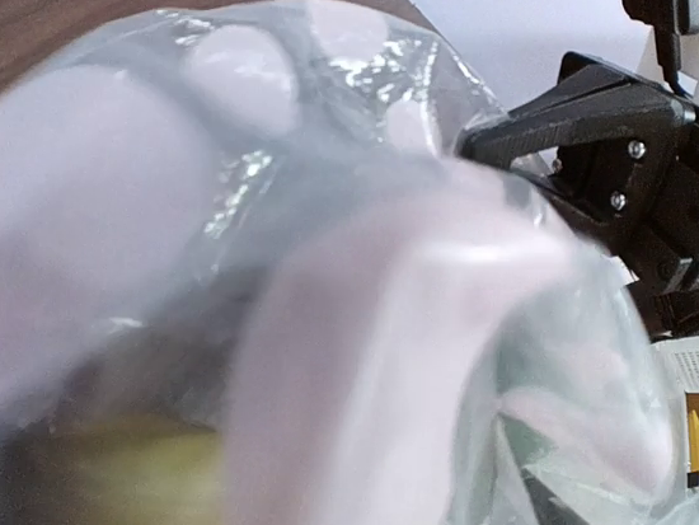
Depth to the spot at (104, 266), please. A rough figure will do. The image puts the spot at (104, 266) at a depth of 5 inches.
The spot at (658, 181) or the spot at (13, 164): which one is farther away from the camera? Comparing how far the spot at (658, 181) and the spot at (13, 164) are from the camera, the farther is the spot at (658, 181).
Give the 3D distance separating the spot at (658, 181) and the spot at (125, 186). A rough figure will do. In the real scene, the spot at (658, 181) and the spot at (125, 186) are separated by 8 inches, point to point.
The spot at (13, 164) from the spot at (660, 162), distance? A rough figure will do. Going straight from the spot at (13, 164) to the spot at (660, 162) covers 9 inches.
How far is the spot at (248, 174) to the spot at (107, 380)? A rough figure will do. Measured in 3D, the distance from the spot at (248, 174) to the spot at (107, 380) is 4 inches.
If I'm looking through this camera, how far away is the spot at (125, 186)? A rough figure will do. The spot at (125, 186) sits 5 inches from the camera.
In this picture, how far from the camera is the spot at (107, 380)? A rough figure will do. The depth of the spot at (107, 380) is 4 inches.
